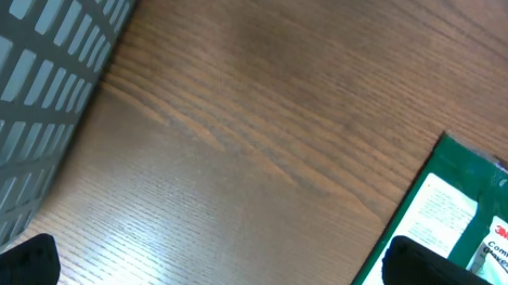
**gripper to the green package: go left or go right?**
right

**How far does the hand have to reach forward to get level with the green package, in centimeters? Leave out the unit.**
18.4

